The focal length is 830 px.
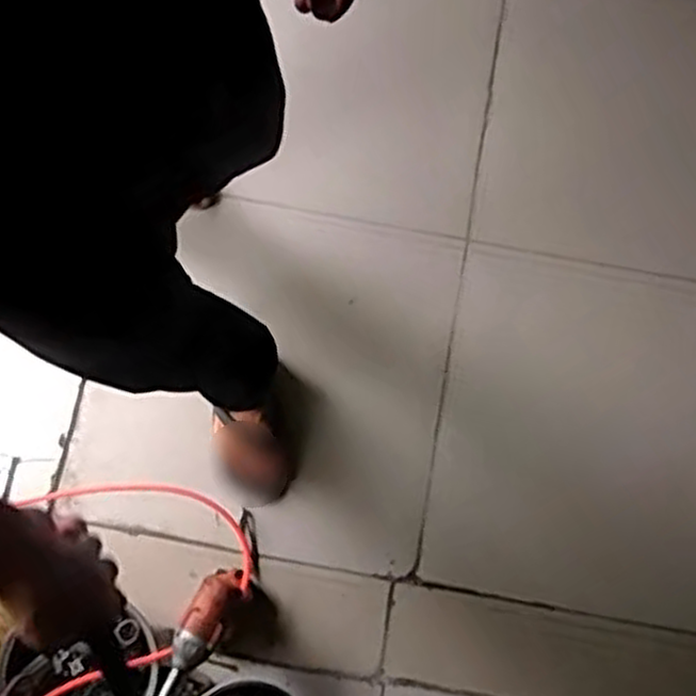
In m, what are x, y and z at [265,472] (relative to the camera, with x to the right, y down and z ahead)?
(-0.134, 0.204, 1.356)

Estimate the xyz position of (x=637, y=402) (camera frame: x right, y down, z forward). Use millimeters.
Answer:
(509, 96, 1431)

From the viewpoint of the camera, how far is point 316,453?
1.369m

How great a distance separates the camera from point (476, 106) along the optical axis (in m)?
1.524

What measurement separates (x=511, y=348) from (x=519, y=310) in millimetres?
71

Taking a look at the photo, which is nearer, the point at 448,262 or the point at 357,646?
the point at 357,646

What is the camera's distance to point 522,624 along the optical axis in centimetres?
131.1

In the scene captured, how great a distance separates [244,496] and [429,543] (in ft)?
1.018

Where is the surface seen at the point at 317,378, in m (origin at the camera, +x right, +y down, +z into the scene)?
(-0.052, 0.052, 1.394)

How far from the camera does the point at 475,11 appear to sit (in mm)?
1540

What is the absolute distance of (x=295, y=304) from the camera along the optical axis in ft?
4.667

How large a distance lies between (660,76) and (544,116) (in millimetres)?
239

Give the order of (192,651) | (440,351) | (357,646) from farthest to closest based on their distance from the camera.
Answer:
(440,351), (357,646), (192,651)

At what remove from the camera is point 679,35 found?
154.0 cm

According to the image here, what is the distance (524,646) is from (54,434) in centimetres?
83.4

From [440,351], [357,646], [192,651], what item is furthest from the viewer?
[440,351]

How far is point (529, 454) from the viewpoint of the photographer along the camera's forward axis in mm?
1411

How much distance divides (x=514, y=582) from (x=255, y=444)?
0.479 meters

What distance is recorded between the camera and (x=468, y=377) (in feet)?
4.721

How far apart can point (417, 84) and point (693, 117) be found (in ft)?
1.714

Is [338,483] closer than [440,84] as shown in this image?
Yes

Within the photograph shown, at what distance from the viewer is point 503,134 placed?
1518 millimetres
